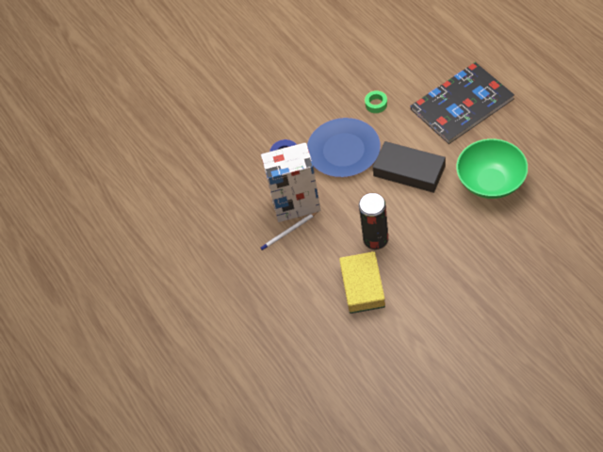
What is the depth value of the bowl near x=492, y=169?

From where the picture was taken, the bowl near x=492, y=169 is about 2.22 m away.

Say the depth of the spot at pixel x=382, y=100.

The depth of the spot at pixel x=382, y=100 is 2.34 m.

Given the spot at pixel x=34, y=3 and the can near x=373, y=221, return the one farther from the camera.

Of the spot at pixel x=34, y=3 and the can near x=373, y=221, the one sitting further away is the spot at pixel x=34, y=3.

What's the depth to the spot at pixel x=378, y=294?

The depth of the spot at pixel x=378, y=294 is 2.06 m.

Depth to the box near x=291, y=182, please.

Seen from the camera, the box near x=291, y=182 lies at a depth of 2.11 m.

